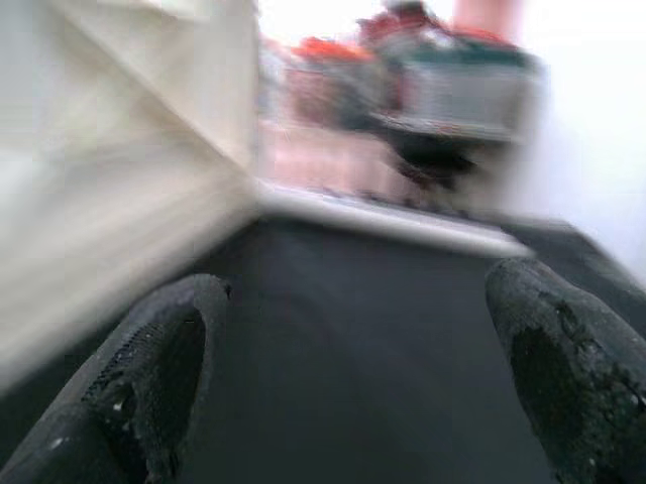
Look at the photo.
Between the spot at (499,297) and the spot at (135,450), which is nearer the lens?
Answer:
The spot at (135,450) is the nearer one.
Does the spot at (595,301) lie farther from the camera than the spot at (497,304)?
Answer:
No.
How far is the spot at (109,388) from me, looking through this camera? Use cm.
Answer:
Close to 6.1 cm.
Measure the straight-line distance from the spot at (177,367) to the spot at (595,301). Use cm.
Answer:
The distance is about 7.5 cm.
